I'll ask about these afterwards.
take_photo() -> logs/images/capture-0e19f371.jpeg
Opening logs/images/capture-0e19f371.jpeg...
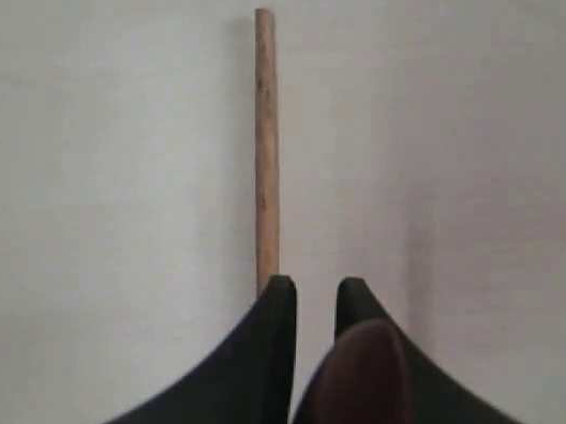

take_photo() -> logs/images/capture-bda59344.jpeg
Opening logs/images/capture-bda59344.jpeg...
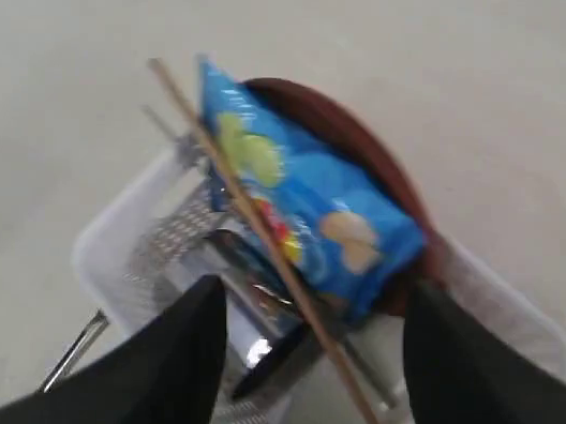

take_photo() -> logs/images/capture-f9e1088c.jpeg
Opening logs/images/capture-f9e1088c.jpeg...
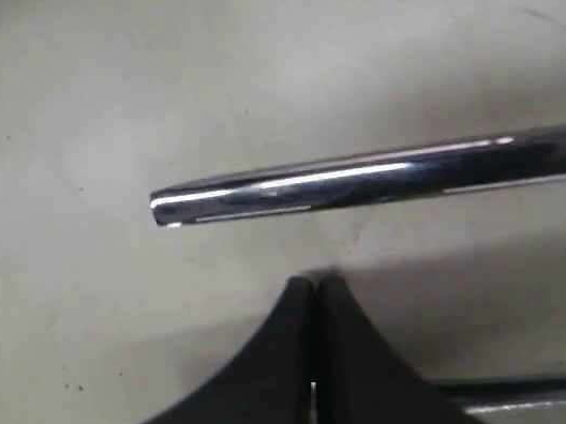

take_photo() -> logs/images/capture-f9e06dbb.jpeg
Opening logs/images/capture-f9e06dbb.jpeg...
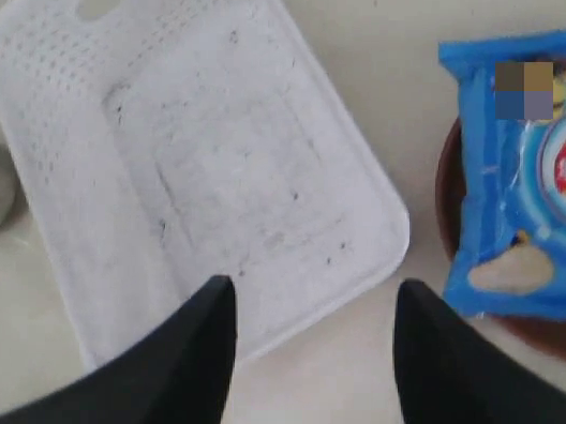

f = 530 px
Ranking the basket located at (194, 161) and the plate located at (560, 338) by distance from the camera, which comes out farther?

basket

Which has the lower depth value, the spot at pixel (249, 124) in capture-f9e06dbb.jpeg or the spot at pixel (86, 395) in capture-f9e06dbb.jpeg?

spot at pixel (86, 395) in capture-f9e06dbb.jpeg

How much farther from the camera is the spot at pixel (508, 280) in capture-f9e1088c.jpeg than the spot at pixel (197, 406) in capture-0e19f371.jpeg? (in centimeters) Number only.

4.4

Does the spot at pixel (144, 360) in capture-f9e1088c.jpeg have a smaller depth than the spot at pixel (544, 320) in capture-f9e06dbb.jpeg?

yes

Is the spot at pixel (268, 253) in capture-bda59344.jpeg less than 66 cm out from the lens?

yes

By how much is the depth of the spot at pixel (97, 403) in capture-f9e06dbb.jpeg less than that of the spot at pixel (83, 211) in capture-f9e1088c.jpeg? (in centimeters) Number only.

7.7

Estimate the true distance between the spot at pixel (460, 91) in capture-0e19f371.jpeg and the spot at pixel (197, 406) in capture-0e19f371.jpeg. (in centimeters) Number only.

13.1

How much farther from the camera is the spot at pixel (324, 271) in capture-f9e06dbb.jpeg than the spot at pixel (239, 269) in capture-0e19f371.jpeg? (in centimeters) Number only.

12.0

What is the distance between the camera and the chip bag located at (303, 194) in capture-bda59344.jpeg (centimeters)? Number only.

24.1

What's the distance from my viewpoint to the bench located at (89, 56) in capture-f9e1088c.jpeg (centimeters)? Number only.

13.4

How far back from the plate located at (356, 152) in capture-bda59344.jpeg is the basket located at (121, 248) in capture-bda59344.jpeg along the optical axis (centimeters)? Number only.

8.4

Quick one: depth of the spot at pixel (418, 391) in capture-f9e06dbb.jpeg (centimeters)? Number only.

9.9

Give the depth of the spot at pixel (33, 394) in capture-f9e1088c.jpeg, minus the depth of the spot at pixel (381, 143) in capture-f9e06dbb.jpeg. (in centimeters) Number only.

-12.8

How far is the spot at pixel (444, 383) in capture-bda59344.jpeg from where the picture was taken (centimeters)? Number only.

9.1

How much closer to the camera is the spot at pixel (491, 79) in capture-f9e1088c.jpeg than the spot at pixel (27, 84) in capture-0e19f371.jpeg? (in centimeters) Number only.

7.1

